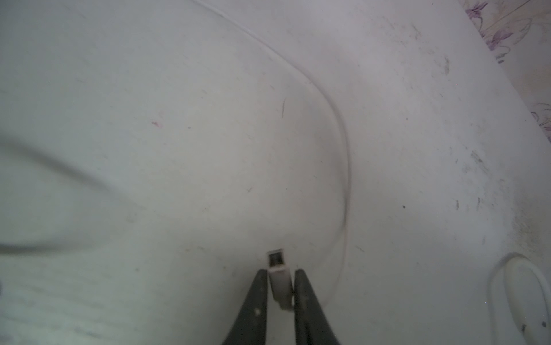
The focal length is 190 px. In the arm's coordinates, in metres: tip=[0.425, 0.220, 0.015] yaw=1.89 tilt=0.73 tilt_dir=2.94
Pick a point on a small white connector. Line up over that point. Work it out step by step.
Small white connector: pixel (278, 262)
Where the gripper would land: (276, 282)
Error right in the picture ≈ 0.003 m
Error up in the picture ≈ 0.008 m
Picture right, in the arm's axes = (cos(yaw), sin(yaw)) = (cos(1.89), sin(1.89)) = (-0.314, 0.949)
Picture up, in the arm's axes = (-sin(yaw), cos(yaw)) = (-0.949, -0.314)
Move = error right × picture right + error up × picture up = 0.003 × (-0.314, 0.949) + 0.008 × (-0.949, -0.314) = (-0.009, 0.000) m
Goal = tip + move = (0.425, 0.220) + (-0.009, 0.000) = (0.416, 0.220) m
Distance to move = √((-0.009)² + 0.000²) = 0.009 m
Lined up before moving (within 0.02 m)? 0.009 < 0.02, so yes
